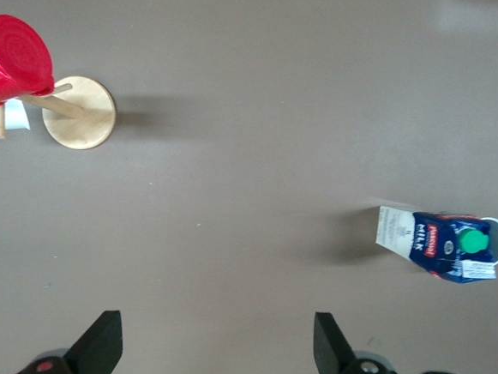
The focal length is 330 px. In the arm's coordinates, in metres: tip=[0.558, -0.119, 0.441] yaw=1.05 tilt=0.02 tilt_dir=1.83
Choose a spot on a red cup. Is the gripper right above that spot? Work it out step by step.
Red cup: at (6, 57)
Spot straight below the gripper: (229, 222)
Error right in the image ≈ -0.188 m
Error up in the image ≈ 0.187 m
Image right, in the arm's axes = (cos(yaw), sin(yaw)) = (cos(1.05), sin(1.05)) = (0.498, 0.867)
Image up, in the arm's axes = (-sin(yaw), cos(yaw)) = (-0.867, 0.498)
Move = error right × image right + error up × image up = -0.188 × (0.498, 0.867) + 0.187 × (-0.867, 0.498) = (-0.256, -0.070) m
Target = tip + move = (0.558, -0.119) + (-0.256, -0.070) = (0.302, -0.189) m
Distance to move = √((-0.256)² + (-0.070)²) = 0.265 m
Lined up (within 0.02 m)? 0.265 ≥ 0.02, so no
